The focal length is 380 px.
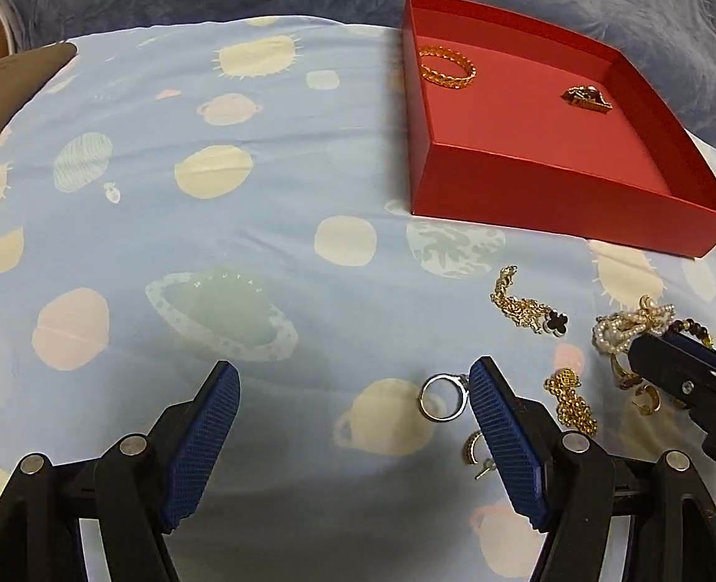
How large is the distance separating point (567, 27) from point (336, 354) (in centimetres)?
82.3

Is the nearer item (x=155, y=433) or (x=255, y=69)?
(x=155, y=433)

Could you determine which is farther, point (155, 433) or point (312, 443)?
point (312, 443)

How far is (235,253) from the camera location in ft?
0.57

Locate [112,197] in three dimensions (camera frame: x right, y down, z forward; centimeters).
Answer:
(-13.9, -5.1, 18.1)

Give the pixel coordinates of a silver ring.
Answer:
[441, 397]

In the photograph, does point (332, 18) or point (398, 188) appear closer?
point (398, 188)

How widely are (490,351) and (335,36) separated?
289mm

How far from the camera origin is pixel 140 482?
6.3 cm

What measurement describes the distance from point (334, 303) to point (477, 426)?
81 mm

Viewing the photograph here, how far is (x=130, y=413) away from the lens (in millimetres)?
134

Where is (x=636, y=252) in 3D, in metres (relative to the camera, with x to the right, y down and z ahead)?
(0.184, -0.022, 0.206)

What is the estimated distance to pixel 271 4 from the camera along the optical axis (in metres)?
0.60

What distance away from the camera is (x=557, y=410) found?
0.15m

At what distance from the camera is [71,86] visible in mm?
233

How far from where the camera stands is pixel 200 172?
0.20 metres

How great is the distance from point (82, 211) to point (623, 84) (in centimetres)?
47.6

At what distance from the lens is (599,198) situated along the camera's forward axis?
0.17m

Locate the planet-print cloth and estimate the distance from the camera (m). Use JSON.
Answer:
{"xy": [168, 235], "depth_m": 0.174}
